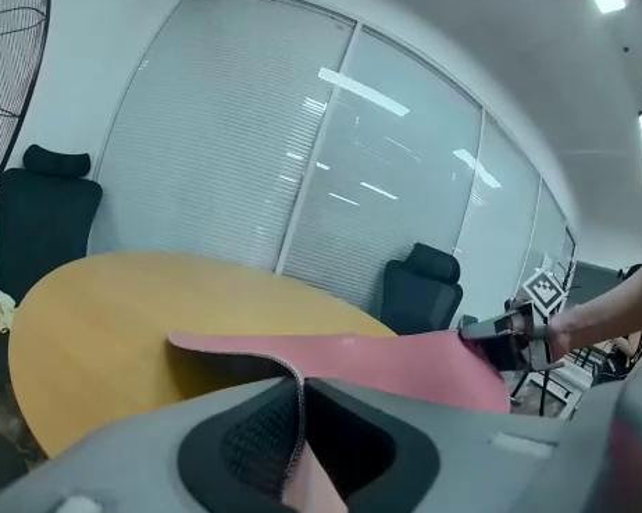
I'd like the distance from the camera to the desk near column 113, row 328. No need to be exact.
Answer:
0.21 metres
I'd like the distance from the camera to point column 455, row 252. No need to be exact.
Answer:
1.37 metres
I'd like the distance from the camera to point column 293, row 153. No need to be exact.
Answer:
0.99 metres
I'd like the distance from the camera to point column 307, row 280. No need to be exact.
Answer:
1.11 metres
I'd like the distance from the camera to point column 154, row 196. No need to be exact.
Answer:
0.83 metres
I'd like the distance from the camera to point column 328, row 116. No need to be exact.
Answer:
1.01 metres
